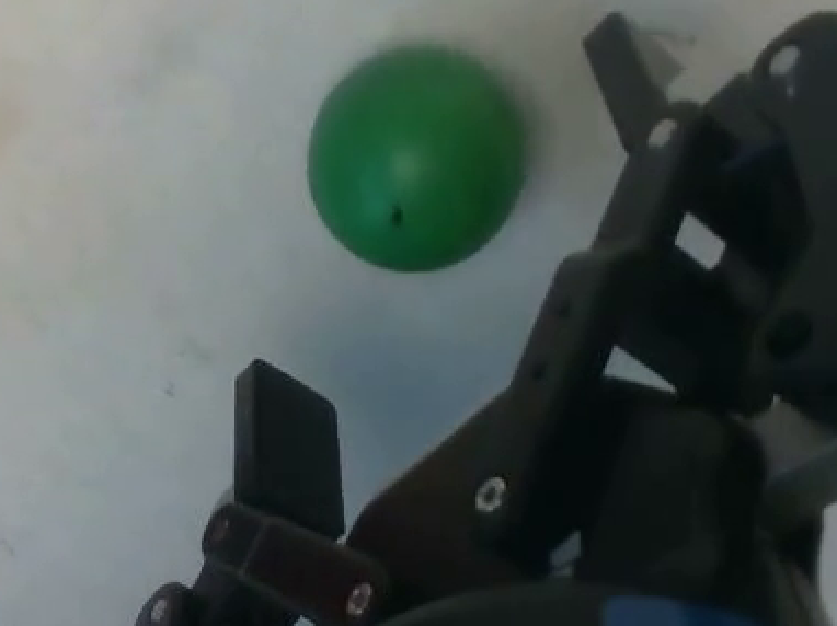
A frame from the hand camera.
Prompt: check: width of the green ball < 3 centimetres? Reply YES or NO.
Response: NO.

Prompt: What is the depth value of the green ball, in cm?
Response: Its depth is about 24.9 centimetres.

